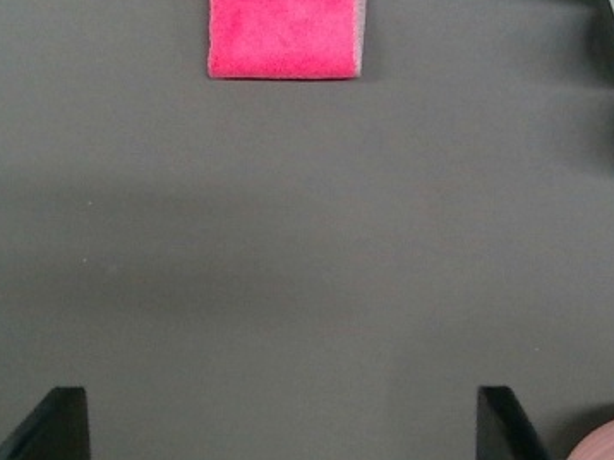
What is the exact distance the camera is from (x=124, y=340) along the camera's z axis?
61.4cm

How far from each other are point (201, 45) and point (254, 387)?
12.15 inches

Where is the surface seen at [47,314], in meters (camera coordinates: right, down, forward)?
(-0.236, 0.076, 0.611)

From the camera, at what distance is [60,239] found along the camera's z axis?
23.16 inches

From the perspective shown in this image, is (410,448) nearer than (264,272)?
No

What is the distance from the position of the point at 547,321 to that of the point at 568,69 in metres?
0.22

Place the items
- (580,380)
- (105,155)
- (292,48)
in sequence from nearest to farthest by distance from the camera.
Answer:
(292,48) → (105,155) → (580,380)

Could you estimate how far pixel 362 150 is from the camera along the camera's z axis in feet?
1.80

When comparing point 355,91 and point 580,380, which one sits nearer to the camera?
point 355,91

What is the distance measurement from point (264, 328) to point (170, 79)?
0.763 feet

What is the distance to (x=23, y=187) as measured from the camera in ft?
1.89

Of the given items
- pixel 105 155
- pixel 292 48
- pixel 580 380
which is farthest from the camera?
pixel 580 380

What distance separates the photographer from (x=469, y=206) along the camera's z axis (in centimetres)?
55.9

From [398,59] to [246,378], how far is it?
31.5 cm

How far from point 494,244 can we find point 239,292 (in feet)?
0.74

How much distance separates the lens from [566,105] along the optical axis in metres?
0.53

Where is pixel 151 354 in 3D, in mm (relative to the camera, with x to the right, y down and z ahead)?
(-141, 112, 617)

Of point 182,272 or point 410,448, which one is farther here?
point 410,448

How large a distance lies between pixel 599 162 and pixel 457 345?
0.20 m

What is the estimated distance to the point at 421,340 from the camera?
598mm

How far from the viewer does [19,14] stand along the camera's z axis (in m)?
0.53

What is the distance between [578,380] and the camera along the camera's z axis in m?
0.60

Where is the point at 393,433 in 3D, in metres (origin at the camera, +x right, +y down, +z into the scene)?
(0.080, 0.186, 0.627)
